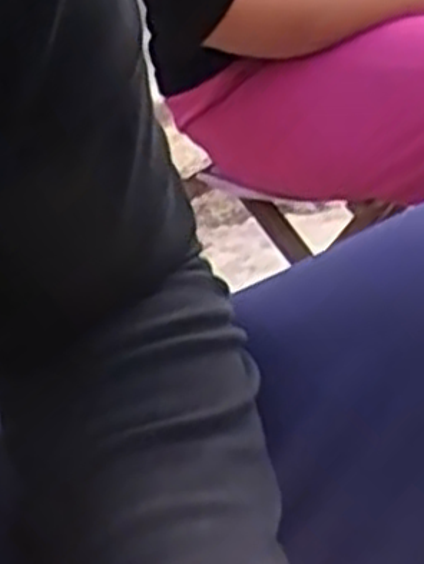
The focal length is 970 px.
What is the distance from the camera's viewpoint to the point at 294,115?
0.97 m

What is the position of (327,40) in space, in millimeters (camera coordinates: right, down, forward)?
(109, -222, 944)

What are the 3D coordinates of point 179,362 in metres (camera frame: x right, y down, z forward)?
(-0.011, 0.027, 0.325)

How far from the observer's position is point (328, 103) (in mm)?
949

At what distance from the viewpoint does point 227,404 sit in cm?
32.4

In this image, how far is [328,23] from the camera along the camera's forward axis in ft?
3.03

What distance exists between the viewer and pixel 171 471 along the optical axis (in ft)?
0.98

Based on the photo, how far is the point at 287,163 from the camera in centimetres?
98.4

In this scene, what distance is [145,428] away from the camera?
30.6 cm

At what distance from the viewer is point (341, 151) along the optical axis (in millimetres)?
944

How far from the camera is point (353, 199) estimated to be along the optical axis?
94.7cm
